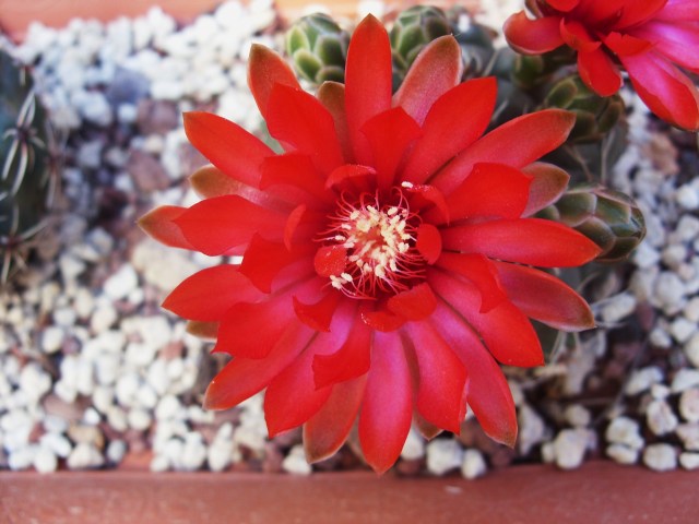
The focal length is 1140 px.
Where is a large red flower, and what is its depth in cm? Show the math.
Position in the image: (377, 250)
Edges: (331, 453), (436, 40)
Size in the image = sqrt((436 - 331)^2 + (453 - 40)^2) = 426 px
True size ≈ 5.4 cm
Distance from the camera = focal length * true size / size in the image = 1140 * 5.4 / 426 = 14.5 cm
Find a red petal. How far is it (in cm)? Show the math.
Position in the image: (523, 241)
Edges: (442, 235), (600, 250)
Size in the image = sqrt((600 - 442)^2 + (250 - 235)^2) = 159 px
True size ≈ 1.9 cm
Distance from the camera = focal length * true size / size in the image = 1140 * 1.9 / 159 = 13.6 cm
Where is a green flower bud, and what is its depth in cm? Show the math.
Position in the image: (318, 48)
Edges: (305, 16), (332, 80)
Size in the image = sqrt((332 - 305)^2 + (80 - 16)^2) = 69 px
True size ≈ 1.0 cm
Distance from the camera = focal length * true size / size in the image = 1140 * 1.0 / 69 = 16.5 cm
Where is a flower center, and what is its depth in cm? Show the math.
Position in the image: (375, 246)
Edges: (368, 193), (378, 297)
Size in the image = sqrt((378 - 368)^2 + (297 - 193)^2) = 104 px
True size ≈ 1.4 cm
Distance from the camera = focal length * true size / size in the image = 1140 * 1.4 / 104 = 15.3 cm
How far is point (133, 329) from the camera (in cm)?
21.4
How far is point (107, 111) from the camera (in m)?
0.228
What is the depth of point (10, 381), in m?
0.211
